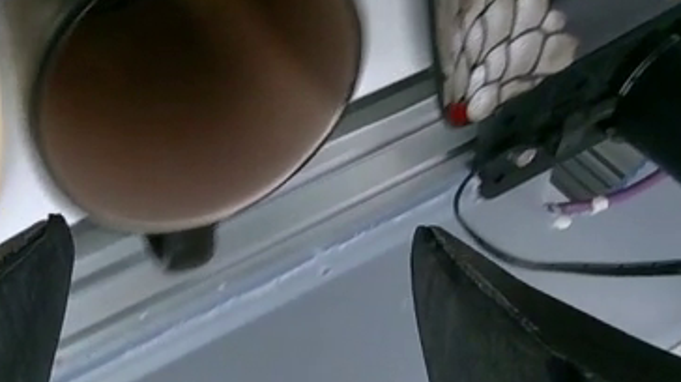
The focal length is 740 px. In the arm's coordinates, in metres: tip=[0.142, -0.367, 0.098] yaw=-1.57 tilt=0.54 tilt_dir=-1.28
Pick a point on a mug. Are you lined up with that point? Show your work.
Mug: at (189, 58)
Spot straight below the gripper: (208, 195)
Gap right in the picture ≈ 0.011 m (measured in the arm's xy plane; from this camera angle, the point appears left of the landing spot)
Gap up in the picture ≈ 0.012 m
Picture right, in the arm's axes = (cos(yaw), sin(yaw)) = (cos(-1.57), sin(-1.57)) = (0.001, -1.000)
Picture up, in the arm's axes = (-sin(yaw), cos(yaw)) = (1.000, 0.001)
Move = gap right × picture right + gap up × picture up = 0.011 × (0.001, -1.000) + 0.012 × (1.000, 0.001) = (0.012, -0.011) m
Target = tip + move = (0.142, -0.367) + (0.012, -0.011) = (0.154, -0.378) m
Distance to move = √(0.012² + (-0.011)²) = 0.016 m
Lined up (within 0.02 m)? 0.016 < 0.02, so yes
